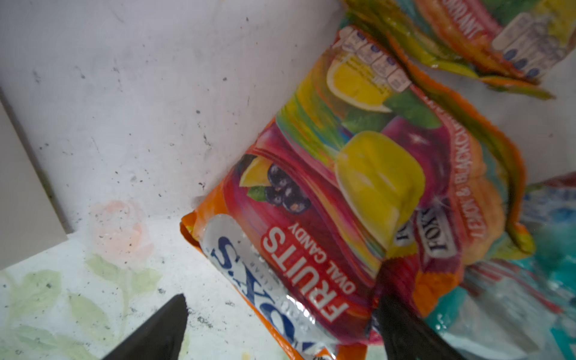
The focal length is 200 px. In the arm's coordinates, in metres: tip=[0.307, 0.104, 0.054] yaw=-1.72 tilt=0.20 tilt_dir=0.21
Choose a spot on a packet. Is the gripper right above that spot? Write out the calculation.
Packet: pixel (364, 183)
Spot straight below the gripper: (279, 306)
Error right in the image ~ 0.034 m
Error up in the image ~ 0.056 m
Image right, in the arm's axes = (cos(yaw), sin(yaw)) = (cos(-1.72), sin(-1.72)) = (-0.149, -0.989)
Image up, in the arm's axes = (-sin(yaw), cos(yaw)) = (0.989, -0.149)
Move = error right * image right + error up * image up = 0.034 * (-0.149, -0.989) + 0.056 * (0.989, -0.149) = (0.050, -0.042) m
Target = tip + move = (0.307, 0.104) + (0.050, -0.042) = (0.357, 0.062) m
Distance to move = sqrt(0.050**2 + (-0.042)**2) = 0.065 m
Lined up (within 0.02 m)? 0.065 >= 0.02, so no
